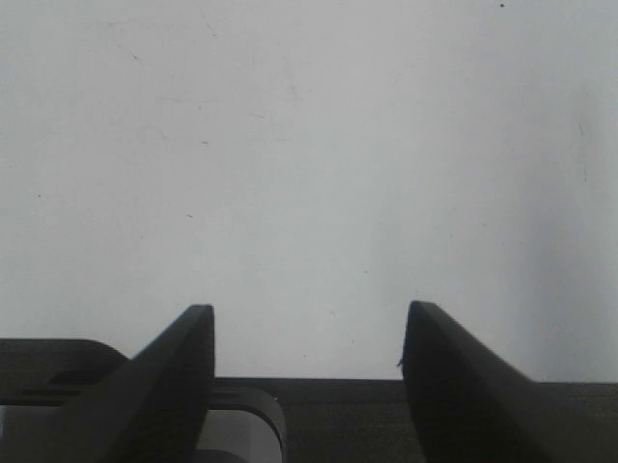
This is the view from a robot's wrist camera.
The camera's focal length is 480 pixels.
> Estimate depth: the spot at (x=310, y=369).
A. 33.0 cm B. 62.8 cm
A. 33.0 cm
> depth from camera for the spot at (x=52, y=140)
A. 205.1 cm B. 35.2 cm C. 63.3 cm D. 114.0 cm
B. 35.2 cm
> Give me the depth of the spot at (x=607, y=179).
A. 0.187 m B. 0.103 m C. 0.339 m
C. 0.339 m
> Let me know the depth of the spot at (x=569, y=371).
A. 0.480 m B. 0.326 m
B. 0.326 m
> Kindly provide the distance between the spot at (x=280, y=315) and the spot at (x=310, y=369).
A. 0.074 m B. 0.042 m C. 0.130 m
B. 0.042 m
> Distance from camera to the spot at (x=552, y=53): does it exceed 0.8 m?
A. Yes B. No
B. No
